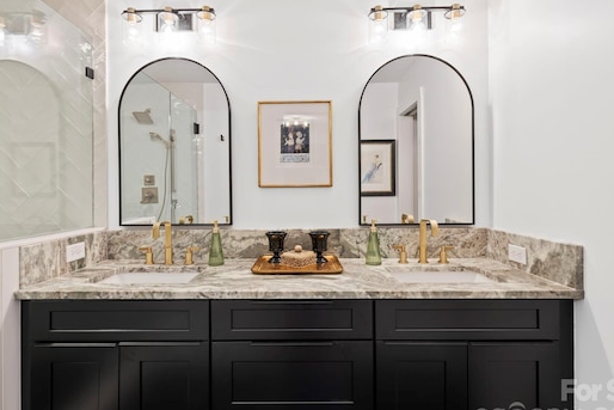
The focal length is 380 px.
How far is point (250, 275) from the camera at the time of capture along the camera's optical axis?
1.79 m

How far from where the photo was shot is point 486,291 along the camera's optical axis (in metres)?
1.50

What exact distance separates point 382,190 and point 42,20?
199 cm

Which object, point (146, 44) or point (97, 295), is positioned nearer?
point (97, 295)

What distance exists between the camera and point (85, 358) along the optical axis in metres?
1.54

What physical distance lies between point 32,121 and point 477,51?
2.42 metres

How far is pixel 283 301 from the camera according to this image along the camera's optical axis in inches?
60.5

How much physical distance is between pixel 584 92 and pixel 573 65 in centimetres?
13

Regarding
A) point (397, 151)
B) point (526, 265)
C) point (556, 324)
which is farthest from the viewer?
point (397, 151)

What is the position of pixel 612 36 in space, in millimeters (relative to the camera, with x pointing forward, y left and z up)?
(1262, -1022, 566)

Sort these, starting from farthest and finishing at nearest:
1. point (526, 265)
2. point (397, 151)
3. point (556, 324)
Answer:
1. point (397, 151)
2. point (526, 265)
3. point (556, 324)

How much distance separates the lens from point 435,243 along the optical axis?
2152 millimetres

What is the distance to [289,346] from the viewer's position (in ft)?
5.01

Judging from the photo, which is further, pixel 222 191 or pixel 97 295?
pixel 222 191

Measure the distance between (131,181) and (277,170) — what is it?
0.85 metres

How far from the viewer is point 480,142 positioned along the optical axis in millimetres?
2170

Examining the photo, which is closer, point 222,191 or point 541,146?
point 541,146

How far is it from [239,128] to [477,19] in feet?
4.91

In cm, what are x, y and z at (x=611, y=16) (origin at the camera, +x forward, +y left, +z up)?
(127, -102, 64)

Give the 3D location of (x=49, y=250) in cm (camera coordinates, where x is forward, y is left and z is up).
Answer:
(173, 119, -21)

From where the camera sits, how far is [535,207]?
5.74 ft

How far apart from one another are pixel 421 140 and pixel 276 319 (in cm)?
126

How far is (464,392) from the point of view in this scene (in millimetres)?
1513
